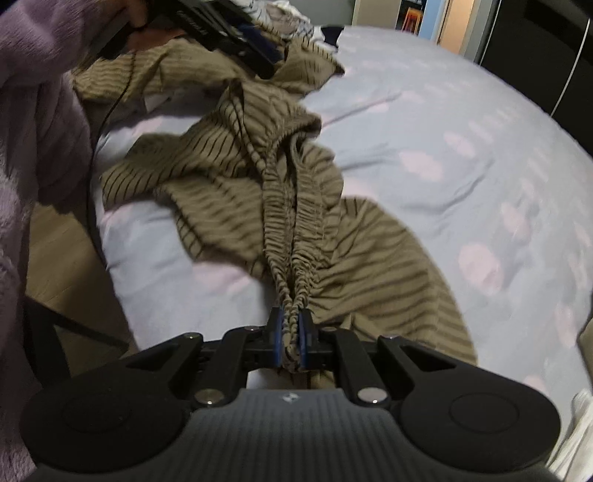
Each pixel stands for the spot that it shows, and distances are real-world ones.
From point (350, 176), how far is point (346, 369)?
0.908ft

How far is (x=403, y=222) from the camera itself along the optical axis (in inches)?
10.89

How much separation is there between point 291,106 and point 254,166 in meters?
0.09

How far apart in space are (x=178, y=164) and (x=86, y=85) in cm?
25.3

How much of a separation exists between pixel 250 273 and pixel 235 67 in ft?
1.21

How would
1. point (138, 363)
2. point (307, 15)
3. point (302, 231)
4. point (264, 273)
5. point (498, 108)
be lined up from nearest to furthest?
point (138, 363) → point (302, 231) → point (264, 273) → point (498, 108) → point (307, 15)

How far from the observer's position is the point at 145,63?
305 millimetres

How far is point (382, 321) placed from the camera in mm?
158

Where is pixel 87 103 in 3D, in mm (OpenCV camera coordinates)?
(-325, -228, 300)

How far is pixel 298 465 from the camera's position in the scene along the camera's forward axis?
0.119 ft

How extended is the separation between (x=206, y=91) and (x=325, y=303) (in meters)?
0.39

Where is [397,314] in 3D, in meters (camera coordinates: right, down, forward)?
(0.063, 0.041, 0.153)

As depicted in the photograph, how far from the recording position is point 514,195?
33.7 cm

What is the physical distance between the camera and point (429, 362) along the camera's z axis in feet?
0.22

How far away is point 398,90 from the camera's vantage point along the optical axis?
497 mm

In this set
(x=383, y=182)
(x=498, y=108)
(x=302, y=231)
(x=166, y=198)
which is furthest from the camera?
(x=498, y=108)

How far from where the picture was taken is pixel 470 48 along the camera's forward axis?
1428 mm

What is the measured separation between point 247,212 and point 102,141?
0.31 meters

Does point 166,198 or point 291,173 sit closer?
point 291,173

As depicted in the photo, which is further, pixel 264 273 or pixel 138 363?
pixel 264 273

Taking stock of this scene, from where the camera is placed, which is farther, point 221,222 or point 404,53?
point 404,53

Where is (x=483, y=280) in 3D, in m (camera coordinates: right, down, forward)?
(0.205, 0.036, 0.241)

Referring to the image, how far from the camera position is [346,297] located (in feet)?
0.55
